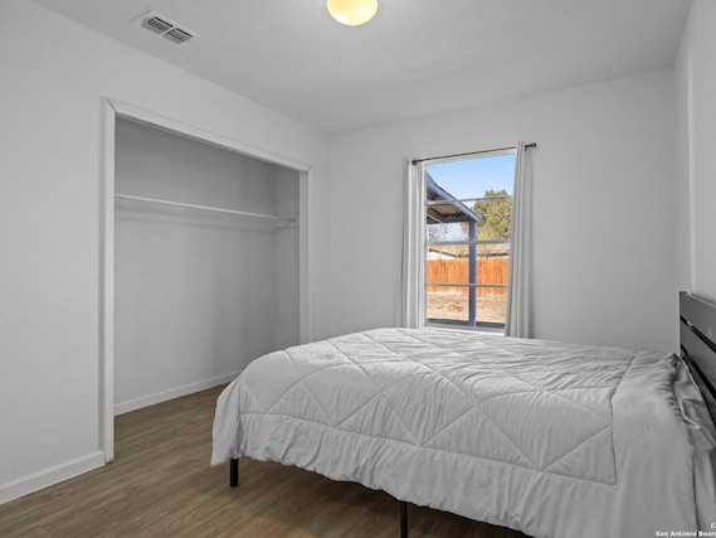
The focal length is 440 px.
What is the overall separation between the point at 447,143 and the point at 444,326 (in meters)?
1.72

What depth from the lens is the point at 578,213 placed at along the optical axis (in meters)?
3.42

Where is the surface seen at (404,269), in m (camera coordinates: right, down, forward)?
(0.44, 0.00, 4.15)

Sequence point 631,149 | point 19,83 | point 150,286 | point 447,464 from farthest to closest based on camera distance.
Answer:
1. point 150,286
2. point 631,149
3. point 19,83
4. point 447,464

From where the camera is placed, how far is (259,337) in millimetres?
4895

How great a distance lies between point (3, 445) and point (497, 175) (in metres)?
3.89

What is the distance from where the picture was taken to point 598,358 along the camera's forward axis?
228cm

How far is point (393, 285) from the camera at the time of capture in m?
4.27

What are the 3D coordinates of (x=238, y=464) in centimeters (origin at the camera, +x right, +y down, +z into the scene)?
(-67, 110, 245)

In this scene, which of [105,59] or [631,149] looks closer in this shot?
[105,59]

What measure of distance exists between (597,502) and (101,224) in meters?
2.85

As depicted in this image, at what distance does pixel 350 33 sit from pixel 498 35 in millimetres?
909

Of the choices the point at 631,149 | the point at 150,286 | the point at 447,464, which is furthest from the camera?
the point at 150,286

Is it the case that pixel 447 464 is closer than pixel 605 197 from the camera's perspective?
Yes

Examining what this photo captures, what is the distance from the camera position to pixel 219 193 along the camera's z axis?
4.44 meters

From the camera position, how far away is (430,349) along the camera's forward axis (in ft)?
8.23

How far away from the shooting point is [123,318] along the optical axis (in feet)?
11.9

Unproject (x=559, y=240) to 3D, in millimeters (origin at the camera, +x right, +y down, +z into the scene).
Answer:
(1617, -232, 3484)

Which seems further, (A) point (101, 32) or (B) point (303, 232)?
(B) point (303, 232)

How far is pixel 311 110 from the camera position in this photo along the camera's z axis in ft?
12.9

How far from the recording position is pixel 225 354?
450cm

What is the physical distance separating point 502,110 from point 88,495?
393 cm

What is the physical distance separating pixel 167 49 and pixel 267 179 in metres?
2.17
